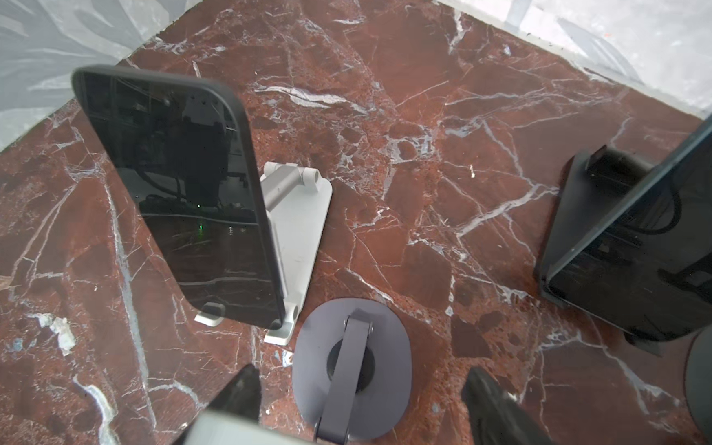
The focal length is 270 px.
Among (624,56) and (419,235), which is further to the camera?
(624,56)

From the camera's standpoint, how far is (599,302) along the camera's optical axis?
16.6 cm

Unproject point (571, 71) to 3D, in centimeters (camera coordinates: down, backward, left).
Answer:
(-13.7, -26.4, -20.9)

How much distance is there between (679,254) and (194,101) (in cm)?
22.3

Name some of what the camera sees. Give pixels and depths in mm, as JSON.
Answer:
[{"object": "white stand", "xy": [300, 228], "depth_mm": 222}, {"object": "round stand", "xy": [385, 346], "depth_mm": 195}]

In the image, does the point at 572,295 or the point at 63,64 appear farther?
the point at 63,64

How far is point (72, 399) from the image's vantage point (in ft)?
0.671

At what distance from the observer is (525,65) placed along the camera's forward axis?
0.891ft

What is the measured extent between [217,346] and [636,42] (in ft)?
1.467

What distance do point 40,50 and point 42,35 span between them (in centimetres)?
1.7

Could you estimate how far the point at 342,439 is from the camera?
15.2 cm

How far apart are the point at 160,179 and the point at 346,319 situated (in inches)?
5.54

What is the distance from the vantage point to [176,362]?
206 millimetres

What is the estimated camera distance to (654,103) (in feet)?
0.798

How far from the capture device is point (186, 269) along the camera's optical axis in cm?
16.9

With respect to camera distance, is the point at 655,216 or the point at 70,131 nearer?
the point at 655,216

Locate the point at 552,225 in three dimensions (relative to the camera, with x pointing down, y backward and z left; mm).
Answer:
(2, -206, -149)

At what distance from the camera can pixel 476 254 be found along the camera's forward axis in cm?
21.2
